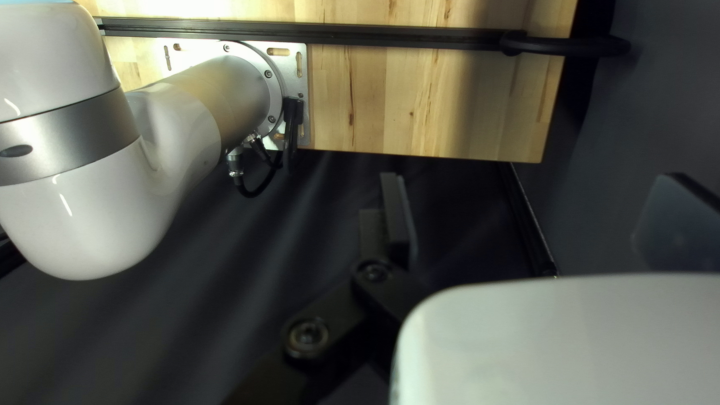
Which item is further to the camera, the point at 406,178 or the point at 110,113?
the point at 406,178

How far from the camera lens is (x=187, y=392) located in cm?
48.4

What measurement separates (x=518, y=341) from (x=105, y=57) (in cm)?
28.9

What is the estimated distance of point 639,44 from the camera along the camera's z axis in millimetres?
466

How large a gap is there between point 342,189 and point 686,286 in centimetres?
84.3

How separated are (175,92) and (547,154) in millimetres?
577

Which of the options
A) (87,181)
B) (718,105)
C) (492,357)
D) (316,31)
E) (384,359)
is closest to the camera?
(492,357)

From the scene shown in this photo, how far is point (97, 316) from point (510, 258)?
0.619m

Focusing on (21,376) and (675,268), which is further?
(21,376)

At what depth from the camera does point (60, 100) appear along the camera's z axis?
23.6cm

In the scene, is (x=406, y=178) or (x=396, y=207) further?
(x=406, y=178)

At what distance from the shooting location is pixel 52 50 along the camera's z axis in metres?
0.230

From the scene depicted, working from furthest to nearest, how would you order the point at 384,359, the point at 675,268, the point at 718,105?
the point at 718,105
the point at 675,268
the point at 384,359

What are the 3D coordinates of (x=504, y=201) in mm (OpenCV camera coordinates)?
(290, -2, 865)

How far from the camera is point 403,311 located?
0.299 ft

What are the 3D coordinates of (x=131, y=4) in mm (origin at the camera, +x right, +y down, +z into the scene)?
(-271, -235, 494)

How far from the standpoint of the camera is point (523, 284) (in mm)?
80

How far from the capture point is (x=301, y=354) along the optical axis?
90 millimetres

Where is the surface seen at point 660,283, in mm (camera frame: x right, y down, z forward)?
(55, 15, 80)

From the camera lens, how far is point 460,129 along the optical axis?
51.2 centimetres

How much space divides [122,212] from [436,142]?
361 mm

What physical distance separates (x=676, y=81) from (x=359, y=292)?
1.493ft

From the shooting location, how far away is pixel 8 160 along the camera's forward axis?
0.242 metres
